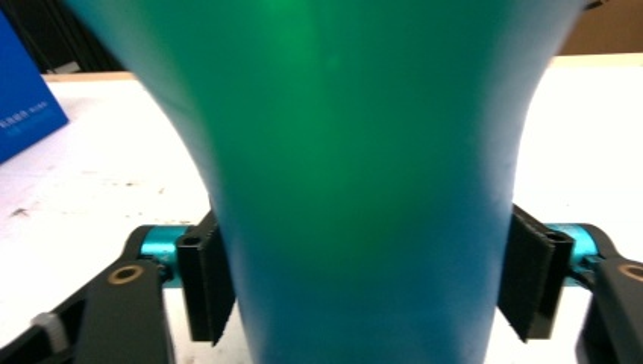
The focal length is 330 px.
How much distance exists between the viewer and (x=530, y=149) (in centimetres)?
23.2

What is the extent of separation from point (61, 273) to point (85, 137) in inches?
7.26

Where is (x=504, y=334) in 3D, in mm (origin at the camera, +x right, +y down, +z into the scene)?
(76, 63, 135)

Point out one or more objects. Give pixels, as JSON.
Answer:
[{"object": "bottle", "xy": [364, 188]}]

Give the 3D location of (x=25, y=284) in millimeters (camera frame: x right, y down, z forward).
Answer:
(-164, 57, 182)

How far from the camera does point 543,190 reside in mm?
198

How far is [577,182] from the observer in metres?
0.200

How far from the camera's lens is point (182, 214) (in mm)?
214

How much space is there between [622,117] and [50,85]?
2.141 ft

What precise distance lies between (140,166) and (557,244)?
28.0 centimetres

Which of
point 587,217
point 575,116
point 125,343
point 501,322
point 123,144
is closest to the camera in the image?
point 125,343

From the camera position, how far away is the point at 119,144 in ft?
0.985

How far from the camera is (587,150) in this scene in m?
0.223

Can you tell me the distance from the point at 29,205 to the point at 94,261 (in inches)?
4.01

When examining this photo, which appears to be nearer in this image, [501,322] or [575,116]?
[501,322]

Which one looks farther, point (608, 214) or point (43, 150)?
point (43, 150)

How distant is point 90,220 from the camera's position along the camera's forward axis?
0.716 ft

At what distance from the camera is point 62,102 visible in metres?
0.405
